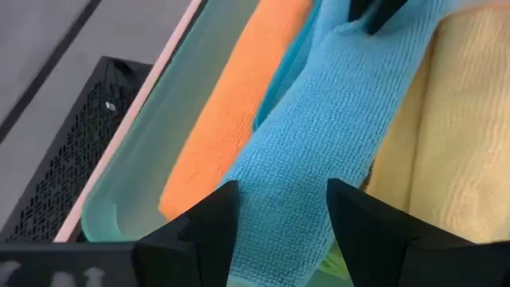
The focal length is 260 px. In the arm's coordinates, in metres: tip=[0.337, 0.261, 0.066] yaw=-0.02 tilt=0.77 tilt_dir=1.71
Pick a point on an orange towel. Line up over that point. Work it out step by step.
Orange towel: pixel (220, 134)
Going straight down, the gripper lands at: (281, 191)
Error right in the image ≈ -0.037 m
Error up in the image ≈ 0.043 m
Image right, in the arm's axes = (cos(yaw), sin(yaw)) = (cos(-0.02), sin(-0.02)) = (1.000, -0.020)
Image up, in the arm's axes = (-sin(yaw), cos(yaw)) = (0.020, 1.000)
Move = error right × image right + error up × image up = -0.037 × (1.000, -0.020) + 0.043 × (0.020, 1.000) = (-0.036, 0.044) m
Target = tip + move = (0.337, 0.261) + (-0.036, 0.044) = (0.301, 0.305) m
Distance to move = √((-0.036)² + 0.044²) = 0.057 m
Lined up before moving (within 0.02 m)? 0.057 ≥ 0.02, so no
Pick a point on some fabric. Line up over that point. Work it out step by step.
Fabric: pixel (460, 178)
Going straight down, the gripper lands at: (281, 191)
Error right in the image ≈ 0.072 m
Error up in the image ≈ 0.002 m
Image right, in the arm's axes = (cos(yaw), sin(yaw)) = (cos(-0.02), sin(-0.02)) = (1.000, -0.020)
Image up, in the arm's axes = (-sin(yaw), cos(yaw)) = (0.020, 1.000)
Move = error right × image right + error up × image up = 0.072 × (1.000, -0.020) + 0.002 × (0.020, 1.000) = (0.072, 0.001) m
Target = tip + move = (0.337, 0.261) + (0.072, 0.001) = (0.409, 0.262) m
Distance to move = √(0.072² + 0.001²) = 0.072 m
Lined up before moving (within 0.02 m)? 0.072 ≥ 0.02, so no
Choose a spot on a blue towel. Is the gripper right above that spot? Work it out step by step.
Blue towel: pixel (314, 143)
Going straight down, the gripper lands at: (281, 191)
Error right in the image ≈ 0.017 m
Error up in the image ≈ 0.022 m
Image right, in the arm's axes = (cos(yaw), sin(yaw)) = (cos(-0.02), sin(-0.02)) = (1.000, -0.020)
Image up, in the arm's axes = (-sin(yaw), cos(yaw)) = (0.020, 1.000)
Move = error right × image right + error up × image up = 0.017 × (1.000, -0.020) + 0.022 × (0.020, 1.000) = (0.017, 0.022) m
Target = tip + move = (0.337, 0.261) + (0.017, 0.022) = (0.354, 0.283) m
Distance to move = √(0.017² + 0.022²) = 0.028 m
Lined up (within 0.02 m)? 0.028 ≥ 0.02, so no
